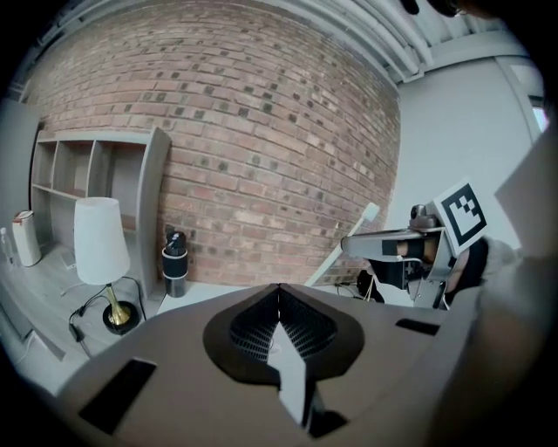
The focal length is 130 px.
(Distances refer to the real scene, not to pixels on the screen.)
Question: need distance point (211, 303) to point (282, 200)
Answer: 51.7 cm

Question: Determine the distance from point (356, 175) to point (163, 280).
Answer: 111.5 cm

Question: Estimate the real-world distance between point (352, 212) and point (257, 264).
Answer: 60.3 cm

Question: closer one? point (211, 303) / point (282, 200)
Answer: point (211, 303)

